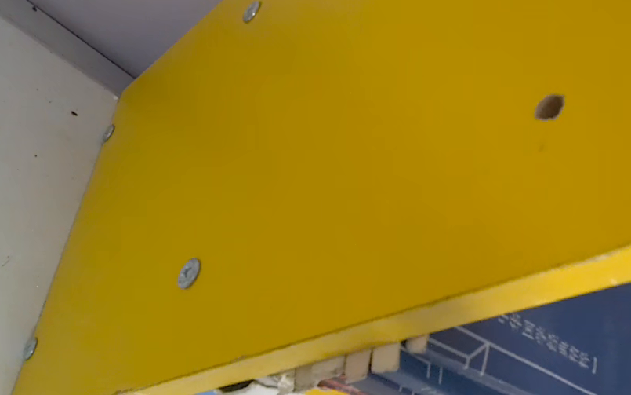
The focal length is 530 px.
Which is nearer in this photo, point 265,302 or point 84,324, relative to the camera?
point 265,302

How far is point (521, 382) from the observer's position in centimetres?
13.9

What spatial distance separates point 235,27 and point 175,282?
129 millimetres

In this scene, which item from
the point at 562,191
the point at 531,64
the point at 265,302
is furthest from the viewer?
the point at 265,302

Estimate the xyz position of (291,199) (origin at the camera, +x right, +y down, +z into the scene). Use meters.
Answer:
(-0.006, 0.002, 0.169)

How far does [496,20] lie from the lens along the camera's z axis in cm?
13.7

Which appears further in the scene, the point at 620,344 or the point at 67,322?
the point at 67,322

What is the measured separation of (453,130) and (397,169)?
18mm

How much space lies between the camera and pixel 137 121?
32.3 cm

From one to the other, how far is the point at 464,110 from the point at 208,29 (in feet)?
0.677

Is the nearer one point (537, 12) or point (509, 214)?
point (509, 214)

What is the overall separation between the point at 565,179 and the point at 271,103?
0.434 feet

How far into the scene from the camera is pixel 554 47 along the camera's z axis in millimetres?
117

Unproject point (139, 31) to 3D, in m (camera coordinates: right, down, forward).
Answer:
(-0.107, -0.095, 0.387)

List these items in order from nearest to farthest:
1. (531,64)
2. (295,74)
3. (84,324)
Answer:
1. (531,64)
2. (295,74)
3. (84,324)

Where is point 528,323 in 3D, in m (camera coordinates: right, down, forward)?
(0.063, 0.035, 0.146)

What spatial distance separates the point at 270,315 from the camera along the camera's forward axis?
0.486 ft

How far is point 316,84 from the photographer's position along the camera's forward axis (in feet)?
0.629

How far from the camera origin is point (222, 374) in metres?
0.158

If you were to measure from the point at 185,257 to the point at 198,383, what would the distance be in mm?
49

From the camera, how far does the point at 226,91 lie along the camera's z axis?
24.9cm

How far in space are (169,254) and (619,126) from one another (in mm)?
167

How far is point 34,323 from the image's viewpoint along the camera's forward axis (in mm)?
290
